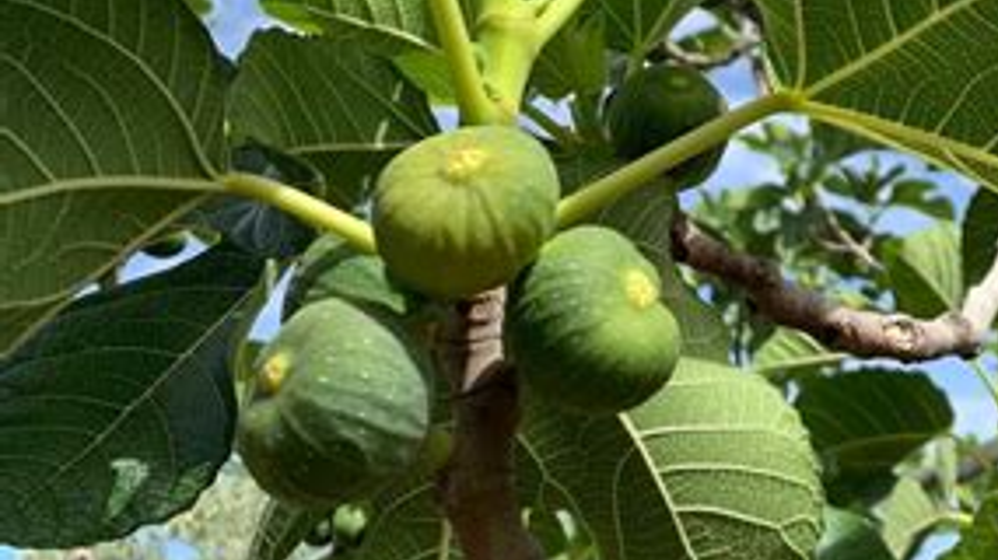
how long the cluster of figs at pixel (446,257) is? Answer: About 12.6 centimeters
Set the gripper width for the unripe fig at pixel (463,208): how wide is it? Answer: About 4.1 centimeters
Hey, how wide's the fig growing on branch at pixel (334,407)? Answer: About 4.4 centimeters
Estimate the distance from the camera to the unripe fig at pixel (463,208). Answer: About 64.9 centimeters
